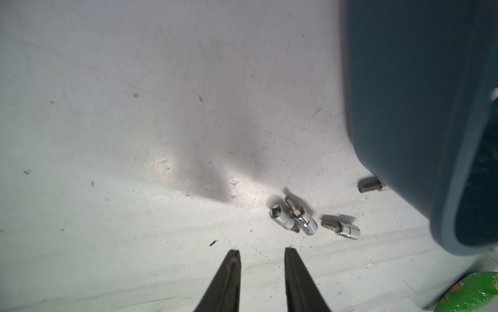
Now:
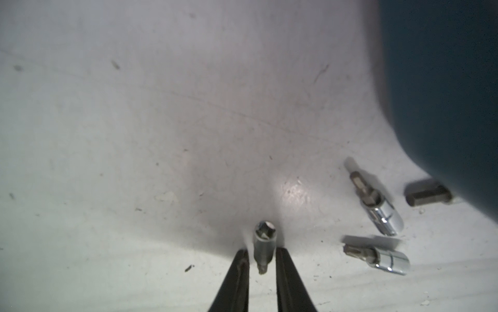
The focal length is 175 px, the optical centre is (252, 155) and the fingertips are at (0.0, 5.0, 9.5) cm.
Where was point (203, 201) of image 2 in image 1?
[235, 189]
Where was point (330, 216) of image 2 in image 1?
[314, 200]
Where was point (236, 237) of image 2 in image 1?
[252, 216]
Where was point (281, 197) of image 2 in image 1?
[285, 187]
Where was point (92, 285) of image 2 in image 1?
[131, 261]
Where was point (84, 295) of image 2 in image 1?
[120, 271]
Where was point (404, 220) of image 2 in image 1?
[357, 203]
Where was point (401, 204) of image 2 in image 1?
[355, 192]
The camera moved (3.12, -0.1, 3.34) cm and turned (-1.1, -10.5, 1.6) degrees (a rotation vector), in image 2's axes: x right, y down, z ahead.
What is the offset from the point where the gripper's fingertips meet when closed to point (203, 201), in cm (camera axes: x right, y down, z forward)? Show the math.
In image 1: (235, 189)
Lens distortion: small
Without the rotation = (235, 189) rotated by (1.1, 10.5, -1.6) degrees = (268, 186)
Disparity in x = 268 - 203 = 65 px
Pixels from centre = 268 - 252 = 16 px
Depth = (focal length * move right - pixels from centre * move ahead) / disparity = (175 * 3.12 - 16 * 3.34) / 65 = (546 - 53.44) / 65 = 492.56 / 65 = 7.6 cm
Right of the camera = (x - centre x) * depth / focal length = (203 - 252) * 7.6 / 175 = -2.1 cm
Down from the camera = (y - centre y) * depth / focal length = (201 - 155) * 7.6 / 175 = 2.0 cm
Offset = (right, down, depth) - fingertips = (-2.1, 2.0, 7.6) - (0.0, 5.0, 9.5) = (-2.1, -3.0, -1.9) cm
Between the fingers? no
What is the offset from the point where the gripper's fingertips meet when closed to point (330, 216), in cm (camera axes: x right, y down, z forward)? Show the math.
In image 1: (314, 200)
Lens distortion: small
Without the rotation = (314, 200) rotated by (1.1, 10.5, -1.6) degrees = (354, 198)
Disparity in x = 354 - 330 = 24 px
Pixels from centre = 354 - 252 = 102 px
Depth = (focal length * move right - pixels from centre * move ahead) / disparity = (175 * 3.12 - 102 * 3.34) / 24 = (546 - 340.68) / 24 = 205.32 / 24 = 8.6 cm
Right of the camera ~ 3.8 cm
Down from the camera ~ 2.8 cm
Offset = (right, down, depth) - fingertips = (3.8, 2.8, 8.6) - (0.0, 5.0, 9.5) = (3.8, -2.2, -0.9) cm
Between the fingers? no
